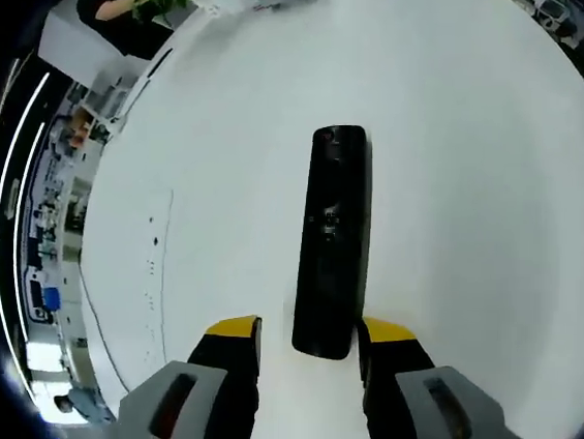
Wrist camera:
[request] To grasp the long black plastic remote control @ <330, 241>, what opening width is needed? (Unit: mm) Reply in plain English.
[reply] Just about 40 millimeters.
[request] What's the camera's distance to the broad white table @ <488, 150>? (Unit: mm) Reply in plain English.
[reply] 116 millimeters or so.
